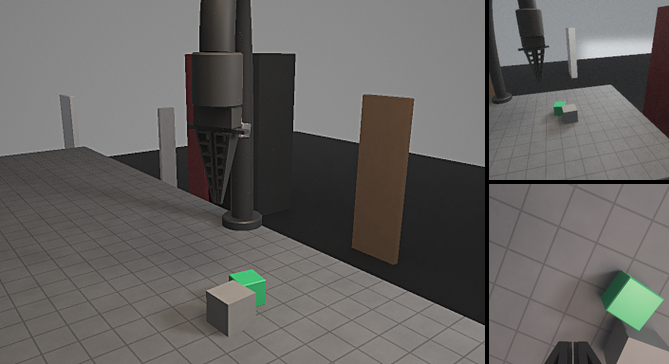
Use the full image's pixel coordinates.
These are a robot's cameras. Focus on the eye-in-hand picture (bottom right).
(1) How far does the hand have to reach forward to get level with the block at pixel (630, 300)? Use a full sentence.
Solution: The gripper's remaining advance to be level with the block at pixel (630, 300) is 10.3 centimetres.
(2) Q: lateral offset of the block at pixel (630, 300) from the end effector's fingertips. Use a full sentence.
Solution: To be in line with the block at pixel (630, 300), the fingertips should slide 5.8 centimetres to the right.
